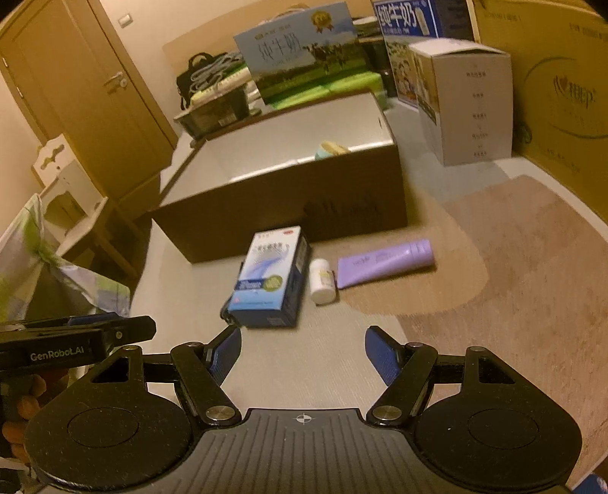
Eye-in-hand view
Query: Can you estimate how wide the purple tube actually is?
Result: 0.03m.
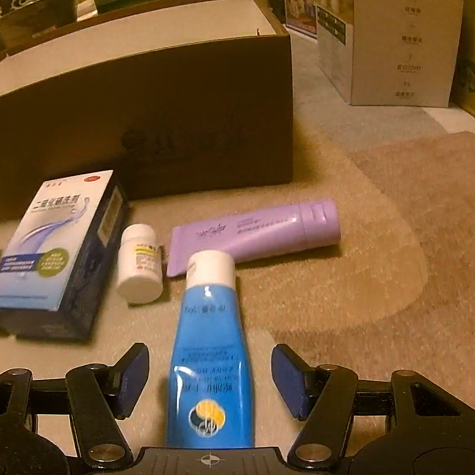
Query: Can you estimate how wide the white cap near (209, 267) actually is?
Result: 0.03m.
